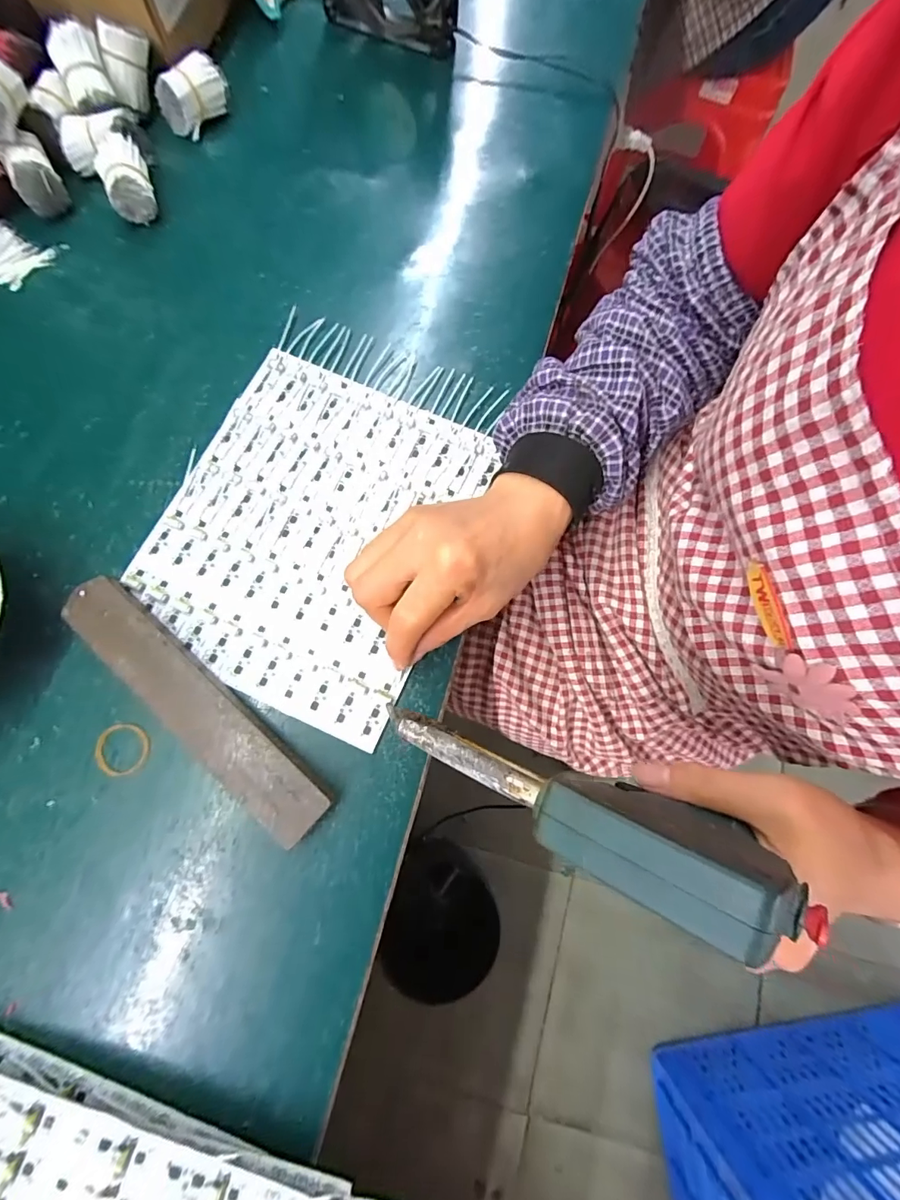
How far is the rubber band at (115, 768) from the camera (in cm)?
26.8
